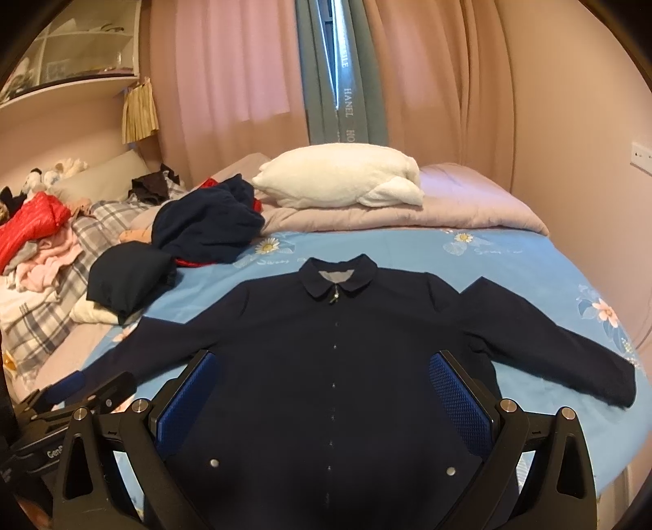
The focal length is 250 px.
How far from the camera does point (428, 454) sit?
234 millimetres

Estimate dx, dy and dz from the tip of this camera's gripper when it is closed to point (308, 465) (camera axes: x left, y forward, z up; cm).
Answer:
(2.1, 11.5, -18.7)

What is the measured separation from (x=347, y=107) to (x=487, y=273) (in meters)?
1.143

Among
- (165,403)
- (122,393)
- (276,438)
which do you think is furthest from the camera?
(276,438)

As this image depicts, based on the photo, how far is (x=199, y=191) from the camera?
0.656 meters

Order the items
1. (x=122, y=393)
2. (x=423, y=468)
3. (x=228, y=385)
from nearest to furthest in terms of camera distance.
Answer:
1. (x=122, y=393)
2. (x=423, y=468)
3. (x=228, y=385)

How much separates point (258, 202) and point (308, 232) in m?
0.204

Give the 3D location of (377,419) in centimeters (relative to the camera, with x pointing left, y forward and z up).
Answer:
(-6.9, 28.7, -18.1)

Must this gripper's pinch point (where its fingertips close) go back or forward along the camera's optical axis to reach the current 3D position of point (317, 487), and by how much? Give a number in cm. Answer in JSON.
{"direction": "forward", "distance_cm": 9.0}

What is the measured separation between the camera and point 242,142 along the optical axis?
128.1cm

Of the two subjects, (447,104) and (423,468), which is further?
(447,104)

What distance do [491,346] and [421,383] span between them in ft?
0.422

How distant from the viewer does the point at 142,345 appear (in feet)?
1.340

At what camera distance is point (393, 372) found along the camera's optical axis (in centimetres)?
34.3

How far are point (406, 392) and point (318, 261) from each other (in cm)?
37.6

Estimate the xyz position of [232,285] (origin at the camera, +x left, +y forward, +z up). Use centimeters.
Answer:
(23.0, 59.3, -1.3)

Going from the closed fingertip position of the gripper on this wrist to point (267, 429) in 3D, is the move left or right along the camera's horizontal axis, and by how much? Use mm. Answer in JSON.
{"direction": "left", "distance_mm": 78}

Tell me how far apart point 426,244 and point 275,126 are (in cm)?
112.3

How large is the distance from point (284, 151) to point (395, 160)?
851mm

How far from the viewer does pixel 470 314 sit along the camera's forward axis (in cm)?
36.8

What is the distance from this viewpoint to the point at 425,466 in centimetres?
22.2

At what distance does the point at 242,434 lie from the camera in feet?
0.925

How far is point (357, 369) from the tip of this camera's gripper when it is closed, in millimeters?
254

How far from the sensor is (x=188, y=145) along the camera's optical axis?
124.6cm

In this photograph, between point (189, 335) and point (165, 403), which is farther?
point (189, 335)

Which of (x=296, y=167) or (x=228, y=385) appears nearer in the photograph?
(x=228, y=385)

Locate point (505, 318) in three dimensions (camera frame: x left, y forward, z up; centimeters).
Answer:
(-30.2, 34.0, -6.4)
